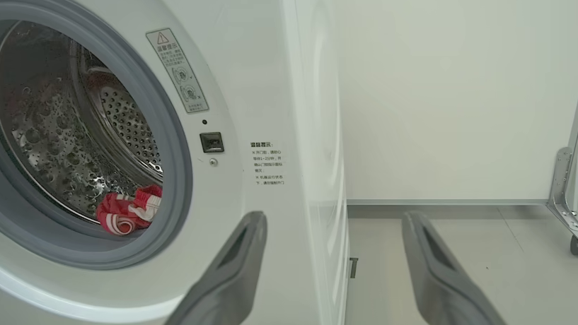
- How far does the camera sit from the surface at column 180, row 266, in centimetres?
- 43.8 centimetres
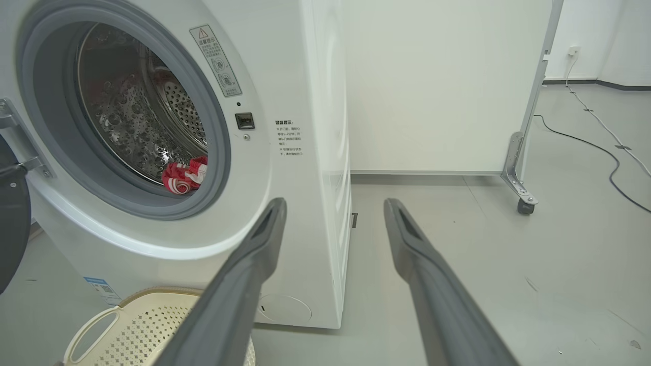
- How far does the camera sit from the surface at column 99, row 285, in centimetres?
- 55.2 centimetres
